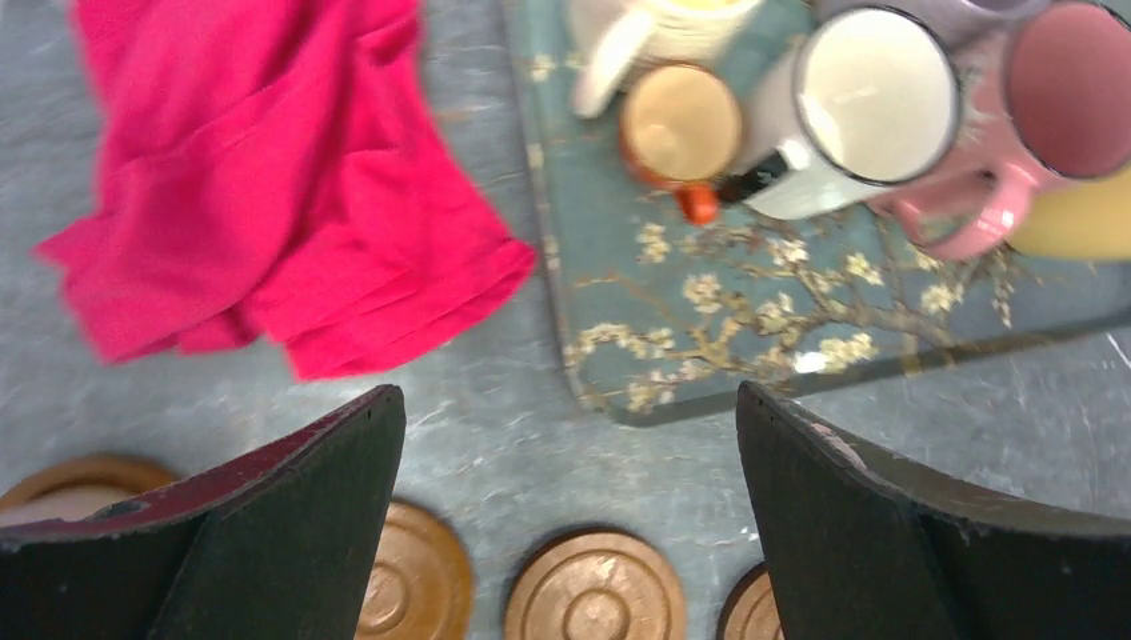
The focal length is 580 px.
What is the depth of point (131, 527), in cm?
6.1
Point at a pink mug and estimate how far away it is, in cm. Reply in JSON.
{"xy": [1050, 110], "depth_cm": 29.4}
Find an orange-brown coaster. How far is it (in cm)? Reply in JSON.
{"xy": [599, 592], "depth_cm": 34.0}
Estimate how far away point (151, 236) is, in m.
0.251
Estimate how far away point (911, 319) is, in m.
0.384
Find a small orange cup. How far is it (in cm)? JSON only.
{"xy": [680, 114], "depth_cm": 31.2}
